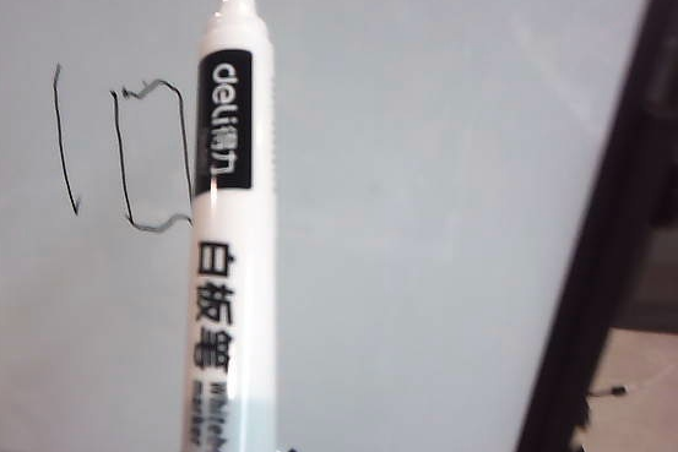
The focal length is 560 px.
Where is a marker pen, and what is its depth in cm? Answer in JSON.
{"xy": [231, 260], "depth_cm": 9.0}
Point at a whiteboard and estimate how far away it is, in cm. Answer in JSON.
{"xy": [422, 197], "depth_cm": 39.7}
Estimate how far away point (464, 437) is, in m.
0.49
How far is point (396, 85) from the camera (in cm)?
36.7
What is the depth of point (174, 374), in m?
0.53
